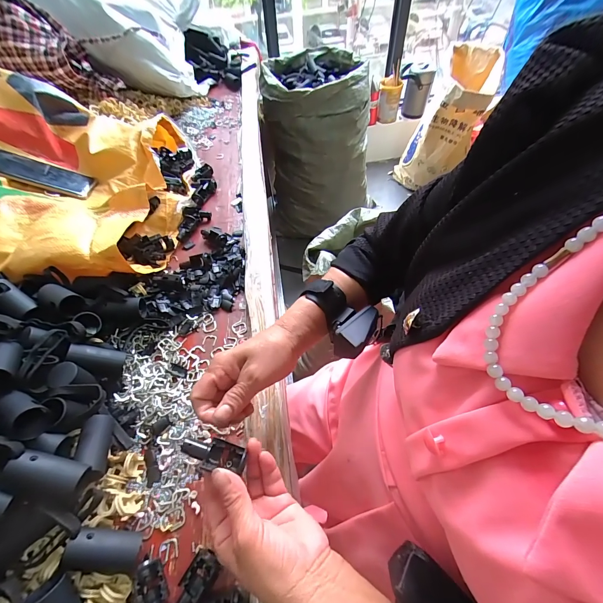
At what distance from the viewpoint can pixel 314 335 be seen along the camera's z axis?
0.326 metres

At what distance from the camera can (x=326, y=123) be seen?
102.3 centimetres

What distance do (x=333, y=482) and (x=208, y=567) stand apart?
14.2cm

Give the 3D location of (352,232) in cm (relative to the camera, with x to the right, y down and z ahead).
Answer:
(13.3, -18.0, 80.4)

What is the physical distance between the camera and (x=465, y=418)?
171 millimetres

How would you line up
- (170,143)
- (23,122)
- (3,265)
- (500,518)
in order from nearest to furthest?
(500,518)
(3,265)
(23,122)
(170,143)

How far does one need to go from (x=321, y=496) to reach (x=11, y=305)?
0.455 meters

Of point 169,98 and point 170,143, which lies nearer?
point 170,143

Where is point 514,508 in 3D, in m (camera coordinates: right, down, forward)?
(0.104, 0.101, 0.151)

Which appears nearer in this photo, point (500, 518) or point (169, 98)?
point (500, 518)

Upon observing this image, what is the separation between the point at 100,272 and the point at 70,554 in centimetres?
32.3

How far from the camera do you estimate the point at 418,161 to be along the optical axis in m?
1.448

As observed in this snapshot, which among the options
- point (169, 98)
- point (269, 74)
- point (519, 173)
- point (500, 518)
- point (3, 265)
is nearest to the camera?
point (500, 518)

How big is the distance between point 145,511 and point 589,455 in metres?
0.379

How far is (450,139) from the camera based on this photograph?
1294mm

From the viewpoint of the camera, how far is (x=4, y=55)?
69.5 centimetres

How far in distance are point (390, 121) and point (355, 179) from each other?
0.687 meters

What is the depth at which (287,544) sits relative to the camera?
8.65 inches

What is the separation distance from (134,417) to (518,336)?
0.402m

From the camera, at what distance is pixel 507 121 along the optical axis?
18.5cm

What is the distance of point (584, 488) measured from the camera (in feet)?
0.402

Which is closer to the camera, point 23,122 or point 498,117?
point 498,117

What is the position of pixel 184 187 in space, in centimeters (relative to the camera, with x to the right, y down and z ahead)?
(-25.1, -24.6, 66.3)
